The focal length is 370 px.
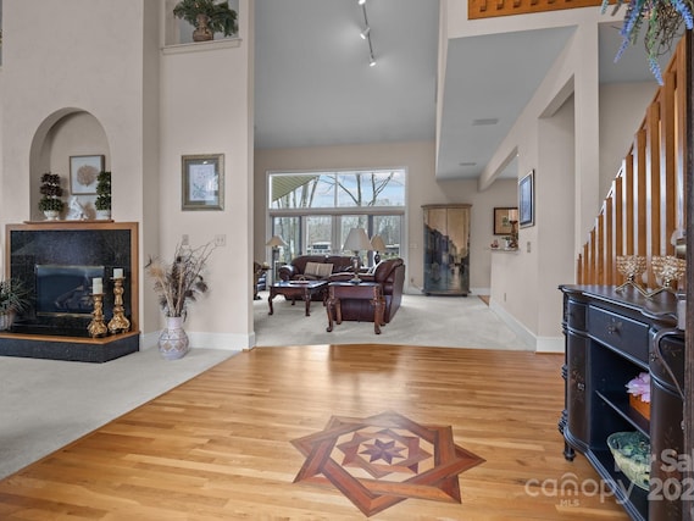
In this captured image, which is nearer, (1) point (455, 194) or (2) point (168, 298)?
(2) point (168, 298)

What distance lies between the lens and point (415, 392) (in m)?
2.65

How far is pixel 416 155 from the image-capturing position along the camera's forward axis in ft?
29.3

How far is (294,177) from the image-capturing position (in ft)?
31.6

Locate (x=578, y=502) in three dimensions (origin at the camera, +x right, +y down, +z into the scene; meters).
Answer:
(0.95, 0.99, 1.50)

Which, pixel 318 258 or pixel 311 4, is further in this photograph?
pixel 318 258

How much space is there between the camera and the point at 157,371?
3.15 m

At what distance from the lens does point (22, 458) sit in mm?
1816

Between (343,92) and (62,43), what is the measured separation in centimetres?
458

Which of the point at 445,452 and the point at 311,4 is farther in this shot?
the point at 311,4

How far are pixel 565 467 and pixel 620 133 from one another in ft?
10.4

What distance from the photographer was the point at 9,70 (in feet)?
13.2

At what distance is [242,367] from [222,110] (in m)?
2.58

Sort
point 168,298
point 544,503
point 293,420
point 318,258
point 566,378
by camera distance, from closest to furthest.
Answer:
1. point 544,503
2. point 566,378
3. point 293,420
4. point 168,298
5. point 318,258

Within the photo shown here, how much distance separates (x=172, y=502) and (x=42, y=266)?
3.73m

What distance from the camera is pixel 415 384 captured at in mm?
2795

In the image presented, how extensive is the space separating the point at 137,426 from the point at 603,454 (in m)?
2.37

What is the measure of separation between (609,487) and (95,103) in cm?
507

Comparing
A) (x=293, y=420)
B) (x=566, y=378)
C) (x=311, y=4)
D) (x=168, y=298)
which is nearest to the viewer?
(x=566, y=378)

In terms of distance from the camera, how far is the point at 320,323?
507cm

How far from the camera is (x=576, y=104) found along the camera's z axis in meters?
3.02

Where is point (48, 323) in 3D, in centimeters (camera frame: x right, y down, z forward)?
(-323, 69, 402)

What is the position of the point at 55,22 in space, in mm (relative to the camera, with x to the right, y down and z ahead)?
(-3092, -2524, 3942)
